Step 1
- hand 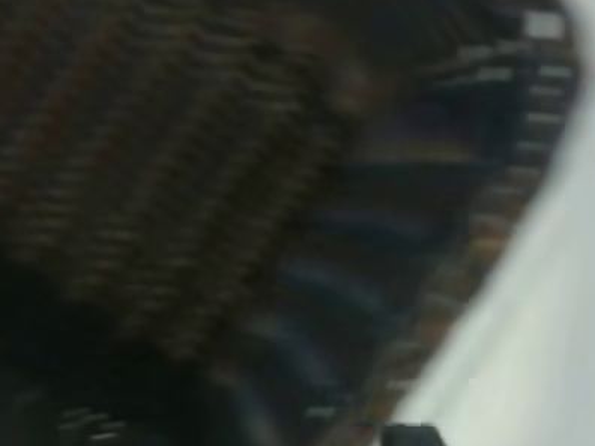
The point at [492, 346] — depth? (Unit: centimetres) The distance from the camera to the point at [492, 346] is 31.6 cm.
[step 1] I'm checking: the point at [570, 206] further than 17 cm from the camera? Yes
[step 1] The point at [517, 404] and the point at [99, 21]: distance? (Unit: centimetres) The real-world distance between the point at [517, 404] and the point at [99, 21] is approximately 22.4 cm.
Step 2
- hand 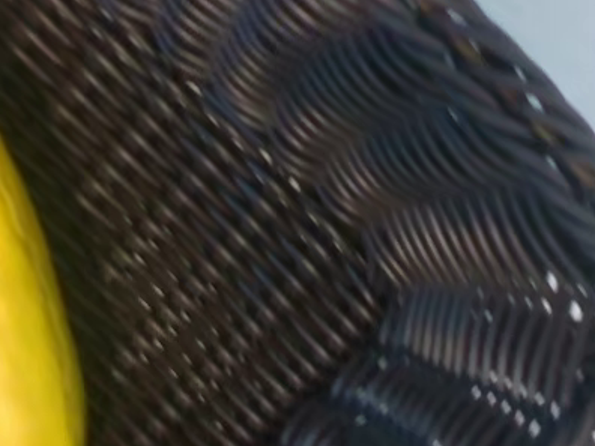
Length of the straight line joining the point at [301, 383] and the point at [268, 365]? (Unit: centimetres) As the crow flies, the point at [301, 383] to the point at [268, 365] is 1.2 cm.
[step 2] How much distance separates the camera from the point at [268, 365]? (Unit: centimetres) In camera coordinates, the point at [268, 365] has a depth of 25.4 cm.
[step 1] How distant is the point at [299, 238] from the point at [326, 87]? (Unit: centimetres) A straight line from the point at [326, 87] to the point at [299, 238] would be 5.9 cm long.
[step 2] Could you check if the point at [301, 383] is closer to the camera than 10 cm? No
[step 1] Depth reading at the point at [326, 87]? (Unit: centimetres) Looking through the camera, the point at [326, 87] is about 29.6 cm away.
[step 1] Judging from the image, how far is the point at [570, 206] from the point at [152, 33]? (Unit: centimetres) Measured point to point, the point at [570, 206] and the point at [152, 33] are 18.0 cm apart.
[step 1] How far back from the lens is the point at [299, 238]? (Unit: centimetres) Seen from the camera, the point at [299, 238] lies at a depth of 29.9 cm.
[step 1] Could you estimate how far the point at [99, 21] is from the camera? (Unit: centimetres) Along the camera's viewing axis, the point at [99, 21] is 29.0 cm out.
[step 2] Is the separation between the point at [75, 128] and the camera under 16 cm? No
